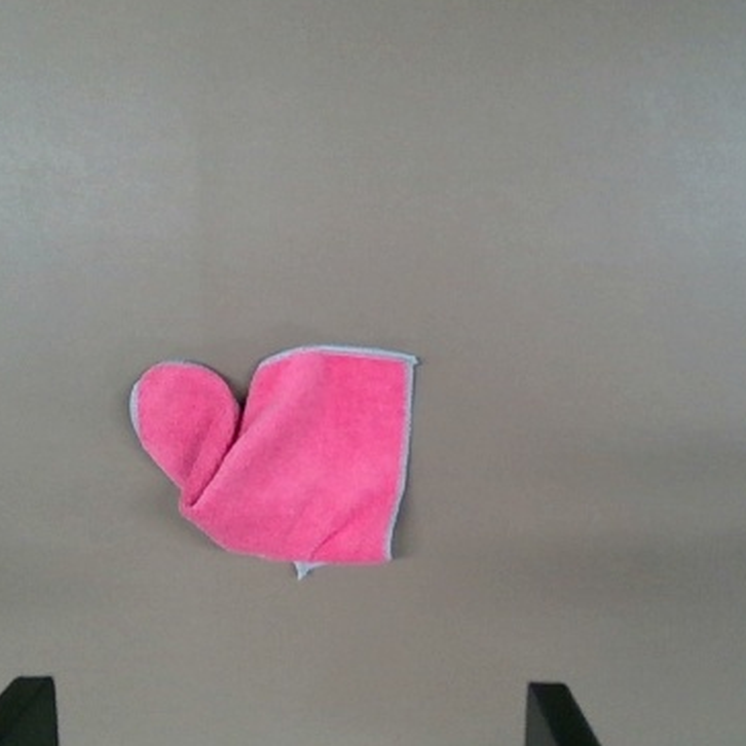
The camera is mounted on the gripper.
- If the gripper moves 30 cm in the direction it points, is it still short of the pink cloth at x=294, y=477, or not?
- yes
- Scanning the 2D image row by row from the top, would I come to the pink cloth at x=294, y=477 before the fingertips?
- yes
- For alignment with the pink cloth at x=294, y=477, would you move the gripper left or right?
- left
